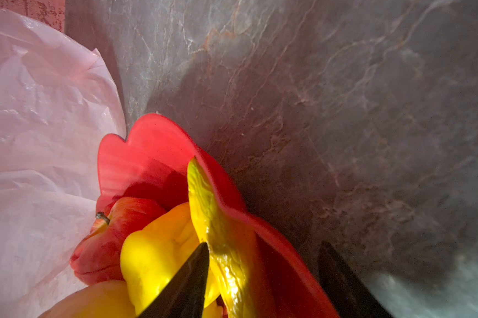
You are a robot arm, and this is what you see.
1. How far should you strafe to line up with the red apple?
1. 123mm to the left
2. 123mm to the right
1. 123mm to the left
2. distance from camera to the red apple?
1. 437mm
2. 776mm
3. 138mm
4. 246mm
3. 138mm
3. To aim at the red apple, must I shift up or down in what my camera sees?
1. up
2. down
2. down
